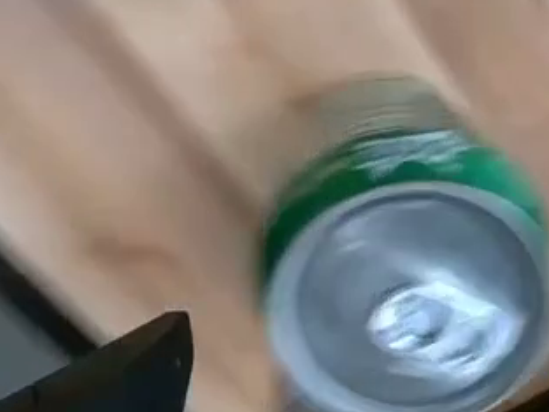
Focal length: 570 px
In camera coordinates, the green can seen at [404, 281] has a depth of 10.1 cm.
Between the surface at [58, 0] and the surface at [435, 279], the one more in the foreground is the surface at [435, 279].
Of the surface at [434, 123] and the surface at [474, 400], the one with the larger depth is the surface at [434, 123].
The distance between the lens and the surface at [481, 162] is 10.3 cm.
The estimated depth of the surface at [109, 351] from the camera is 8.8 cm.
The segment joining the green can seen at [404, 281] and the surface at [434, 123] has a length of 12.4 cm.
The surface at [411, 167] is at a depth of 10.1 cm.
